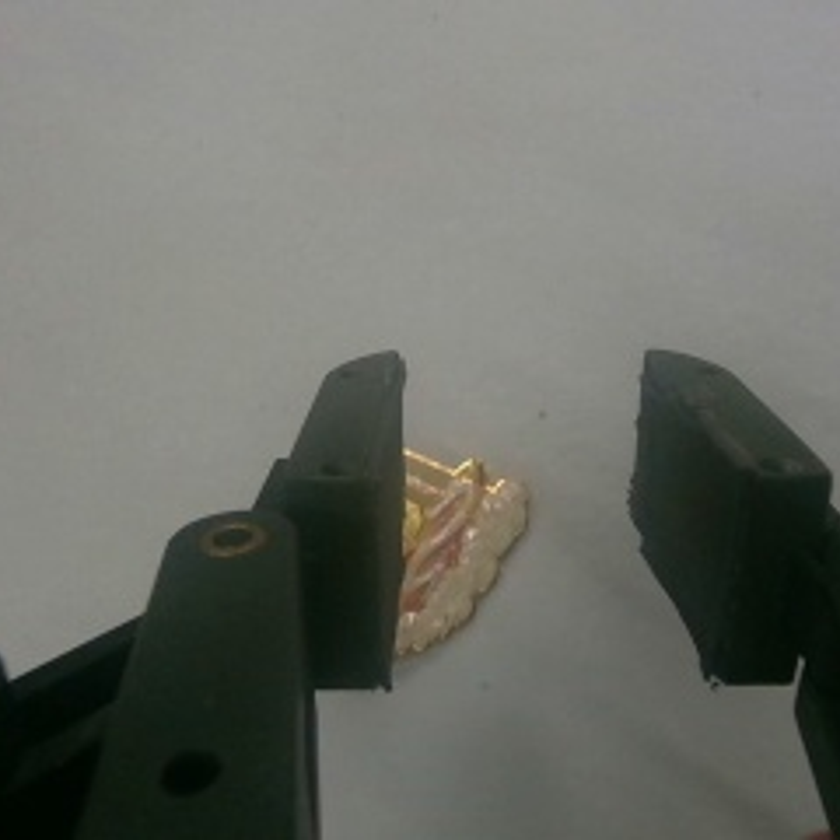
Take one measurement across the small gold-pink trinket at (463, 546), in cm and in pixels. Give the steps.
Real span: about 3.0 cm
Edge pixels: (459, 624), (468, 460)
Apparent span = sqrt((468 - 459)^2 + (624 - 460)^2) = 164 px
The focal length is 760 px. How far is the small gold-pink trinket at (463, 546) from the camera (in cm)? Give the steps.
Distance = focal length * real span / apparent span = 760 * 3.0 / 164 = 13.9 cm
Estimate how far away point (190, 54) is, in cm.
21.6
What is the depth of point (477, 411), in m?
0.152
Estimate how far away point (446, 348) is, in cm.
15.9
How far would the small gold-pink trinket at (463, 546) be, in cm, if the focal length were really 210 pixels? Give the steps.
Distance = focal length * real span / apparent span = 210 * 3.0 / 164 = 3.8 cm
